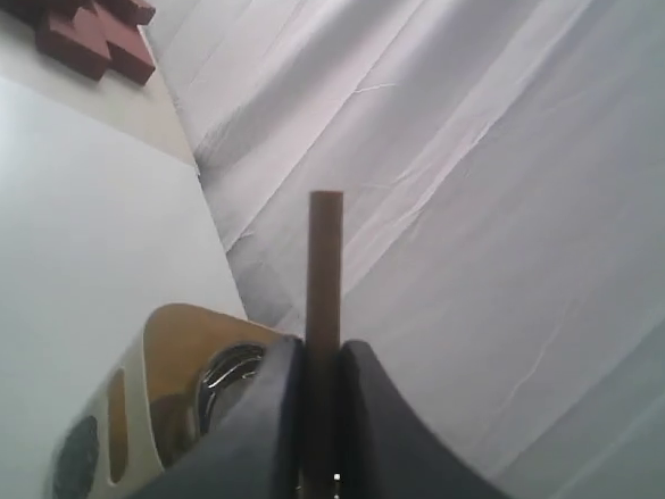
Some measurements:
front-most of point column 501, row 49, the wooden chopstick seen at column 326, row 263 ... The wooden chopstick seen at column 326, row 263
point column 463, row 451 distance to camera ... 57.0 cm
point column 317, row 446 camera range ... 10.8 cm
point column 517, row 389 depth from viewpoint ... 55.3 cm
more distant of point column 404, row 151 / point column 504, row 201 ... Point column 404, row 151
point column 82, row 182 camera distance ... 68.0 cm
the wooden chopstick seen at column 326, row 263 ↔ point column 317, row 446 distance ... 3.5 cm
